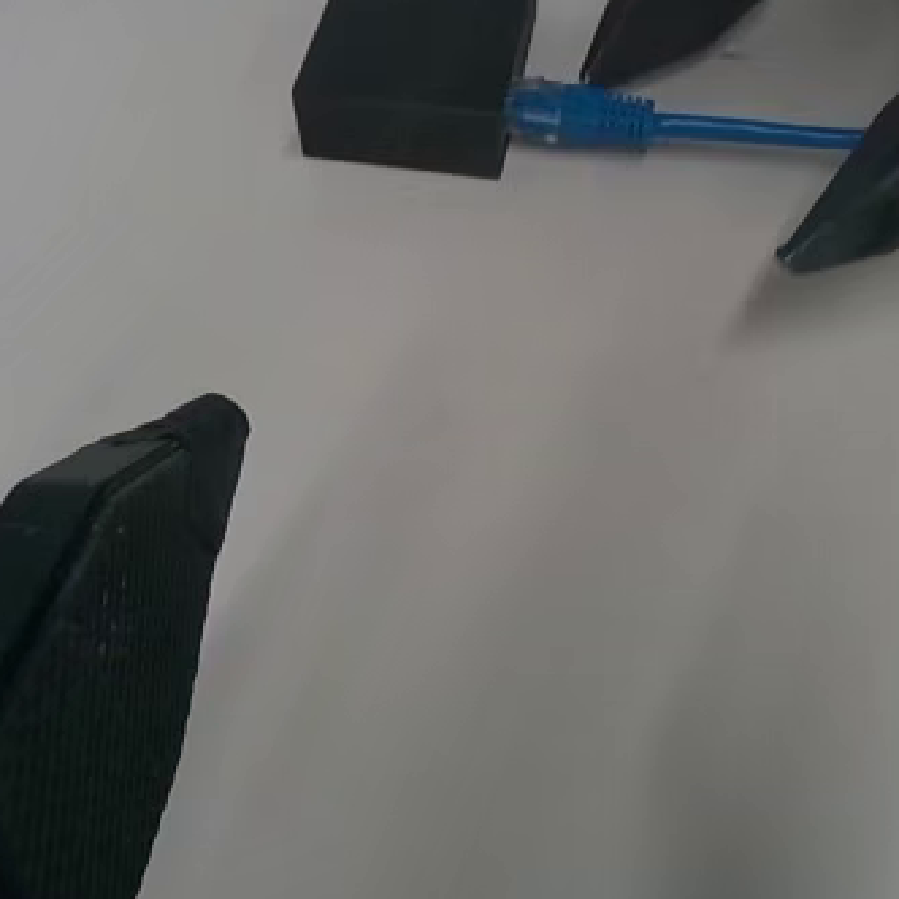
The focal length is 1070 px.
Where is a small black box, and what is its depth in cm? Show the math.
Position in the image: (418, 52)
Edges: (313, 42), (520, 67)
Span in the image = √((520 - 313)² + (67 - 42)²) = 209 px
Physical span ≈ 4.4 cm
Depth = focal length · physical span / span in the image = 1070 · 4.4 / 209 = 22.5 cm
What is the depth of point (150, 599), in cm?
7.9
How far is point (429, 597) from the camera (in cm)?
17.4
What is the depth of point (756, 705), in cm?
16.7
